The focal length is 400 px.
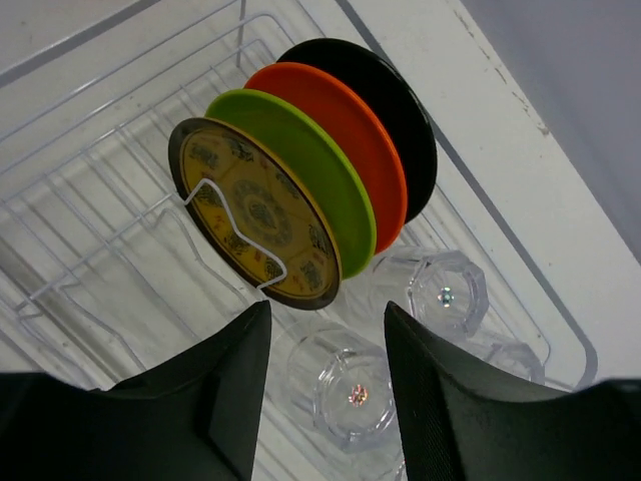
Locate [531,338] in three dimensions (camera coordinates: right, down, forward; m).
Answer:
(0.230, 0.103, 0.443)

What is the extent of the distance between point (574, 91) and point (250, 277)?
0.417 metres

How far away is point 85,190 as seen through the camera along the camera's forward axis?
298 mm

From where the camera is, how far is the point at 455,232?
0.411 metres

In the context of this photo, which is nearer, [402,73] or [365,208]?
[365,208]

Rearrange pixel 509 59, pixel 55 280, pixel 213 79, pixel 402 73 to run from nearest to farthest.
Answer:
1. pixel 55 280
2. pixel 213 79
3. pixel 402 73
4. pixel 509 59

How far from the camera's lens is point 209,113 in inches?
9.85

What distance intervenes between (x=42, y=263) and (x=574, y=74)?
54.4 cm

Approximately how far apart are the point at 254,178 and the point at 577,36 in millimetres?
386

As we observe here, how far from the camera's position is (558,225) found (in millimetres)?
465

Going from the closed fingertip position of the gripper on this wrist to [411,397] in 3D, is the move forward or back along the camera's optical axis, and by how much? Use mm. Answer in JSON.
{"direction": "back", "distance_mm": 52}

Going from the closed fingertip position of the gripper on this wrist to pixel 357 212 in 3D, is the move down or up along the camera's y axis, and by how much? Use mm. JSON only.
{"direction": "up", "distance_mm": 38}

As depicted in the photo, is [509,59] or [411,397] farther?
[509,59]

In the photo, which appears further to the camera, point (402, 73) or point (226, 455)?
point (402, 73)

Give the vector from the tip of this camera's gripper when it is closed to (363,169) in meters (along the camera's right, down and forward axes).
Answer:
(0.022, -0.064, 0.089)

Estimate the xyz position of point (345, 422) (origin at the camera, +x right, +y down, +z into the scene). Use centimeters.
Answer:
(1.0, 10.9, 24.5)

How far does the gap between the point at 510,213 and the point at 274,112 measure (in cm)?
32.4

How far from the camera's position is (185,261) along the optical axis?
1.048 ft

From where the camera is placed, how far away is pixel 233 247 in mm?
317

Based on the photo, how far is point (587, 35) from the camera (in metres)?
0.397

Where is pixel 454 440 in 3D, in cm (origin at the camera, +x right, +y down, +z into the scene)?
(2.1, 3.2, 6.4)

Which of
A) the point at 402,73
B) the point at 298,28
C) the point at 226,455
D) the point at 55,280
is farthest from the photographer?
the point at 402,73

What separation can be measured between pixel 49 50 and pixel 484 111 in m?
0.410

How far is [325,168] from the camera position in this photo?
0.220 metres

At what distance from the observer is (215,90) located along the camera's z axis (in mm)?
336

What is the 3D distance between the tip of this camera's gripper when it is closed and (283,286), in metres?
0.154

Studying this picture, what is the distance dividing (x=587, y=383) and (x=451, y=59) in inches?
16.15
